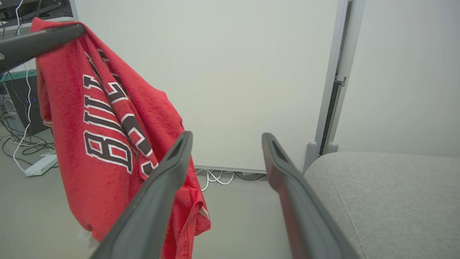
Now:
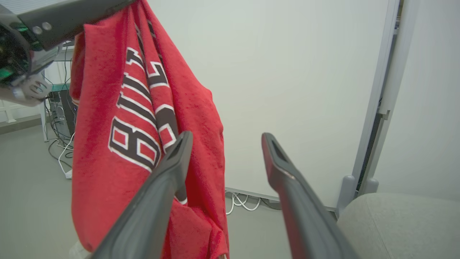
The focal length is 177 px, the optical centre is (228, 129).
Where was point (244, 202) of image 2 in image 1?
[219, 177]
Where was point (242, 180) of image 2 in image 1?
[214, 157]
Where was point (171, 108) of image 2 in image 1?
moved
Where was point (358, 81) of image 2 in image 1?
[317, 49]
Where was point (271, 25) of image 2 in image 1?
out of view
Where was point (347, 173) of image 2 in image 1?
[310, 139]
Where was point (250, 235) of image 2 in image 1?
[226, 207]
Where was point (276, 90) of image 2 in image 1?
[240, 63]
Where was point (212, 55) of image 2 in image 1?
[170, 28]
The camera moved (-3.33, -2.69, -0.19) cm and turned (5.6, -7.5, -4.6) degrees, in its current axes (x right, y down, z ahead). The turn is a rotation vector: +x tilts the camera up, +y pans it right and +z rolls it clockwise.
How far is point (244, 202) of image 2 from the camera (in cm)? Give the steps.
In image 1: (219, 177)
Lens distortion: small
Corrected for the turn = (219, 177) rotated by (-5.6, 7.5, 4.6) degrees = (238, 196)
Shift in x = 238 - 244 = -6 px, too small to triangulate
Estimated depth: about 88.2 cm
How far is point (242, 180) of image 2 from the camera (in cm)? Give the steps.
In image 1: (214, 157)
Lens distortion: small
Corrected for the turn = (214, 157) rotated by (-5.6, 7.5, 4.6) degrees = (234, 175)
Shift in x = 234 - 242 = -8 px, too small to triangulate
Estimated depth: about 83.7 cm
